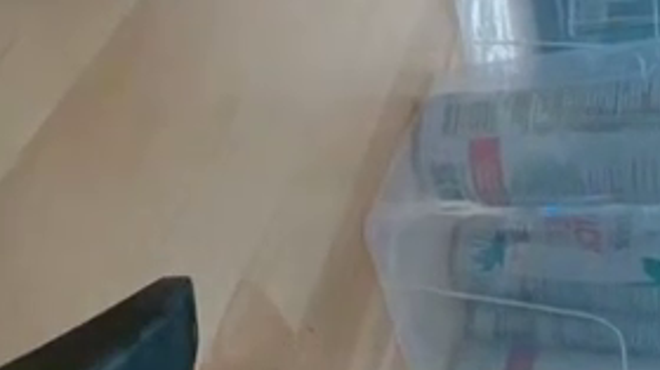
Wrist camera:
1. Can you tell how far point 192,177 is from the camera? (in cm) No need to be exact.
Approximately 22 cm.
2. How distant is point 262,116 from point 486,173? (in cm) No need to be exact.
approx 14 cm
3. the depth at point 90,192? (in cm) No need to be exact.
The depth is 19 cm.
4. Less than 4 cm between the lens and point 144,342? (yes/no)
no
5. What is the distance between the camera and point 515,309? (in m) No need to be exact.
Depth: 0.37 m.
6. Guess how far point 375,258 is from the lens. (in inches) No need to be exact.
It's roughly 14 in from the lens.
